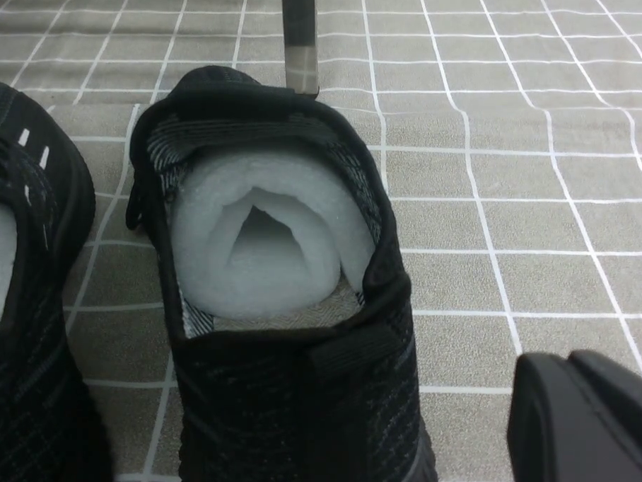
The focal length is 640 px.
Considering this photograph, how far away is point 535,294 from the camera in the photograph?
29.5cm

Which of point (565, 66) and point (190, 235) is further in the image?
point (565, 66)

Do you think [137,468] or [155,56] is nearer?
[137,468]

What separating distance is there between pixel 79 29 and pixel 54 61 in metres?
0.051

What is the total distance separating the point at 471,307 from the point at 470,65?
22.2 cm

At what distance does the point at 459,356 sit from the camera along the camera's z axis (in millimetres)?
269

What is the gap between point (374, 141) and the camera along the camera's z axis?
38.2cm

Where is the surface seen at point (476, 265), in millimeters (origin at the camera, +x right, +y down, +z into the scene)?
(74, 11, 308)

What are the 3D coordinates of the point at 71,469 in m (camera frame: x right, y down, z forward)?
(-0.084, 0.077, 0.213)

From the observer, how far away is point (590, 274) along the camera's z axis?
0.305 metres

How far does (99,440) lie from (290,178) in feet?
0.400

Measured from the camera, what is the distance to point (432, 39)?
0.475m

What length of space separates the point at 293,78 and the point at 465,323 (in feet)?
0.715

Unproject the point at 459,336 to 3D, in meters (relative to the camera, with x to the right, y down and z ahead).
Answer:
(0.059, 0.041, 0.277)

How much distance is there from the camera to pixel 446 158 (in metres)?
0.369

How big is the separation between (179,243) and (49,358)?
6.4 centimetres

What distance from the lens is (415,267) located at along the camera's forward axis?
30.6 cm

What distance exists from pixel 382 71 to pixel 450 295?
0.669 feet

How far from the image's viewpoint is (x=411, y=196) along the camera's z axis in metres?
0.345

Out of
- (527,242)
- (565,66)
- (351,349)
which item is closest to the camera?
(351,349)

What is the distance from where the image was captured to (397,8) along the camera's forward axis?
1.684 feet

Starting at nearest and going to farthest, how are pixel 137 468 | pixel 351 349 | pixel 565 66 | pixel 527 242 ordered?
pixel 351 349 → pixel 137 468 → pixel 527 242 → pixel 565 66
